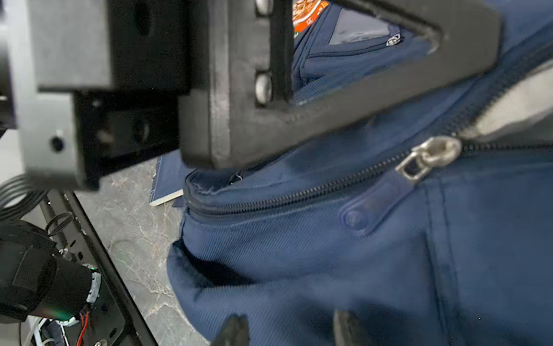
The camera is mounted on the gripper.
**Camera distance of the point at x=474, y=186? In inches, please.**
The depth is 4.1in.

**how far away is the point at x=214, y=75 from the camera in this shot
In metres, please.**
0.080m or so.

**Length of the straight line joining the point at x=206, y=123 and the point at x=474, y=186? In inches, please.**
About 3.4in apart.

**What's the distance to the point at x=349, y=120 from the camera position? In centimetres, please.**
Roughly 8.6cm.

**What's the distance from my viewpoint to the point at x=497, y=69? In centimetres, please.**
Roughly 8.4cm from the viewpoint.

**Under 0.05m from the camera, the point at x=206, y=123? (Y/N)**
N

